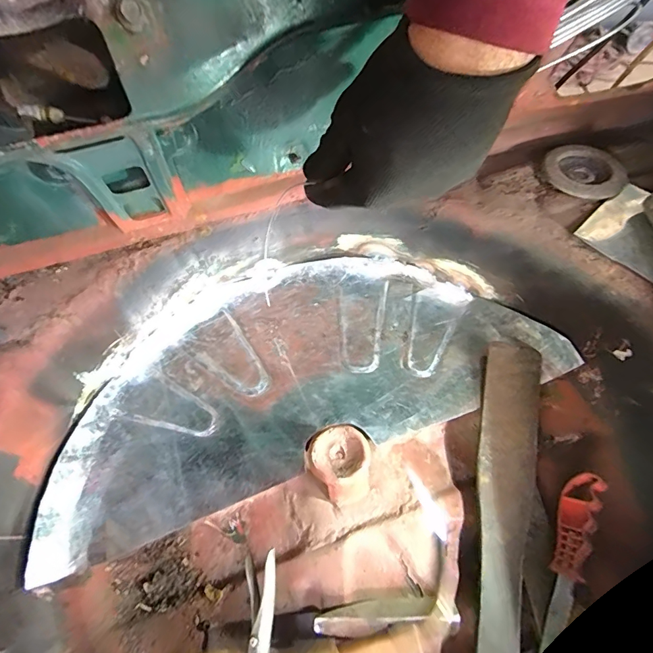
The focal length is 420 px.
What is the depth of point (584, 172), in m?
0.452
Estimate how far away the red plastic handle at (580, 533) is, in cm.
38.5
